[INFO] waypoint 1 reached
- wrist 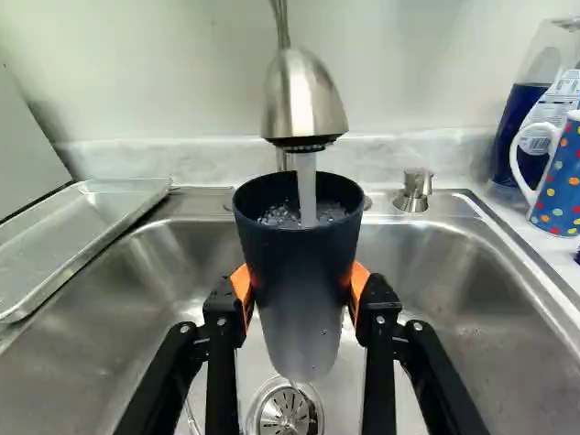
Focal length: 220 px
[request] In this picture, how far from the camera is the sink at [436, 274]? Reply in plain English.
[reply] As far as I can tell, the sink at [436, 274] is 33.4 centimetres from the camera.
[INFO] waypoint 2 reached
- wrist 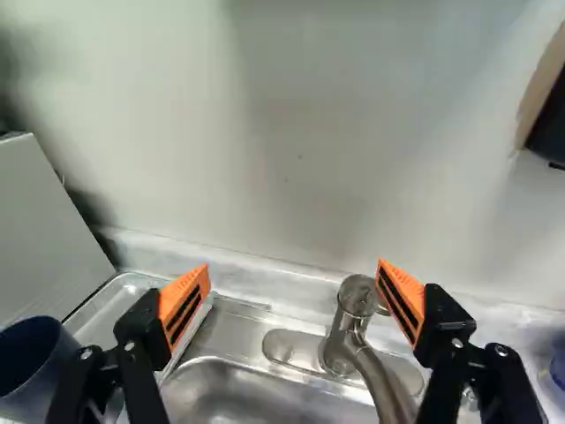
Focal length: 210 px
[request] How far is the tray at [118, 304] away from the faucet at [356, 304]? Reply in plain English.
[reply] In the real scene, the tray at [118, 304] and the faucet at [356, 304] are separated by 47.7 centimetres, point to point.
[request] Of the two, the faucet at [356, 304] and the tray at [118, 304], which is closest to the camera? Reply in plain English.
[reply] Looking at the faucet at [356, 304] and the tray at [118, 304], the camera sits closer to the faucet.
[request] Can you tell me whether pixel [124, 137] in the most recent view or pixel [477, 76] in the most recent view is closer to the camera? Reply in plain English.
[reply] Between pixel [124, 137] in the most recent view and pixel [477, 76] in the most recent view, the lens is nearest to pixel [477, 76] in the most recent view.
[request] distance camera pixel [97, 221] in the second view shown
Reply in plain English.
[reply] The distance from the camera to pixel [97, 221] in the second view shown is 48.2 centimetres.
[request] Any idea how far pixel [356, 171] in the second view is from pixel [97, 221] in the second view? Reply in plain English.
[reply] In the real scene, pixel [356, 171] in the second view and pixel [97, 221] in the second view are separated by 57.2 centimetres, point to point.
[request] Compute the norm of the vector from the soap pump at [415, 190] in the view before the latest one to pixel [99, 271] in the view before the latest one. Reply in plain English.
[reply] Pixel [99, 271] in the view before the latest one lies at a distance from the soap pump at [415, 190] in the view before the latest one of about 47.5 centimetres.
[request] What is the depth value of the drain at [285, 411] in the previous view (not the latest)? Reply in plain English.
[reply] The camera is separated from the drain at [285, 411] in the previous view (not the latest) by 31.6 centimetres.
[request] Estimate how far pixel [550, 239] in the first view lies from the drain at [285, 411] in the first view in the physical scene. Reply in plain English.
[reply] Measured point to point, the drain at [285, 411] in the first view and pixel [550, 239] in the first view are 44.2 centimetres apart.
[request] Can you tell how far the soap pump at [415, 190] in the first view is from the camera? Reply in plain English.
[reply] Measured from the camera, the soap pump at [415, 190] in the first view is 33.2 centimetres away.
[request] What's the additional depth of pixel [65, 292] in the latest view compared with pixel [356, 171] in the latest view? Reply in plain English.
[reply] Pixel [65, 292] in the latest view is farther from the camera than pixel [356, 171] in the latest view by 8.0 centimetres.
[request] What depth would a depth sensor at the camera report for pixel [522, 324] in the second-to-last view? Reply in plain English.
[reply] From the lens, pixel [522, 324] in the second-to-last view is about 21.6 centimetres away.
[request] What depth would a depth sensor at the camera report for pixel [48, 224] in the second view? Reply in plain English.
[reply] Pixel [48, 224] in the second view sits 32.5 centimetres from the camera.
